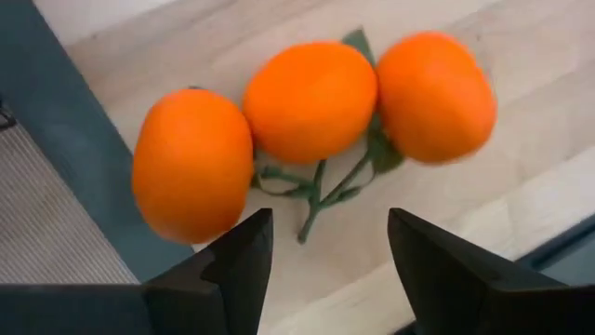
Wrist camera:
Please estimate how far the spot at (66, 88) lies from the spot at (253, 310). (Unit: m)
0.095
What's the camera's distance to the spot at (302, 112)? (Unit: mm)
83
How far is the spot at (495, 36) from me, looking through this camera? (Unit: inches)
5.4
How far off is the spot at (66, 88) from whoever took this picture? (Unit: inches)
4.0
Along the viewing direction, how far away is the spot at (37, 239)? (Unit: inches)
4.3
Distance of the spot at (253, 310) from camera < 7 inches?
yes
